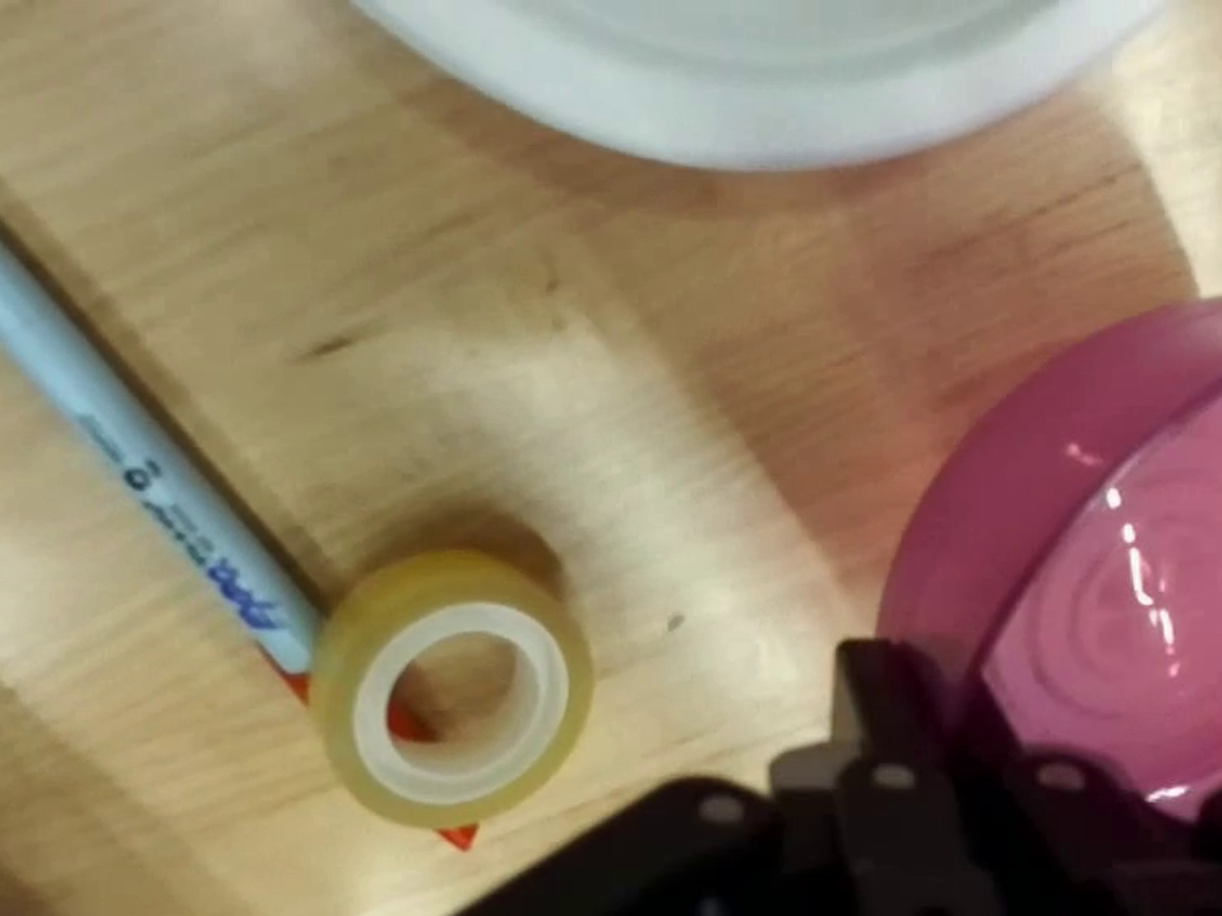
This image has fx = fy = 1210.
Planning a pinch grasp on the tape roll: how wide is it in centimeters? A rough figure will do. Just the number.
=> 4
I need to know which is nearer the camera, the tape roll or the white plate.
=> white plate
